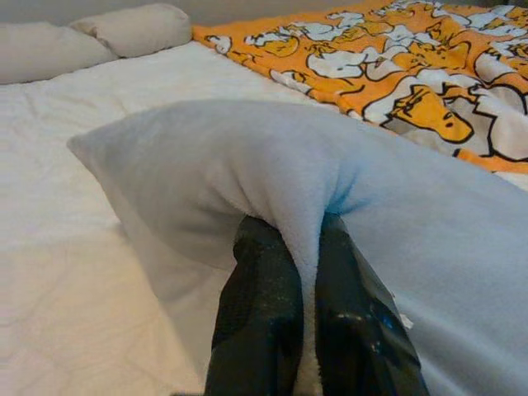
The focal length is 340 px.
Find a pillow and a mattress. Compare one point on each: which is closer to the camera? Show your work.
Pillow: at (147, 29), depth ≈ 89.9 cm
Mattress: at (87, 329), depth ≈ 28.3 cm
Comparison: 28.3 < 89.9
Closer to the camera: mattress
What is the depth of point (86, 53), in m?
0.851
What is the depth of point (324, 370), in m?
0.063
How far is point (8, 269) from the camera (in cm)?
33.9
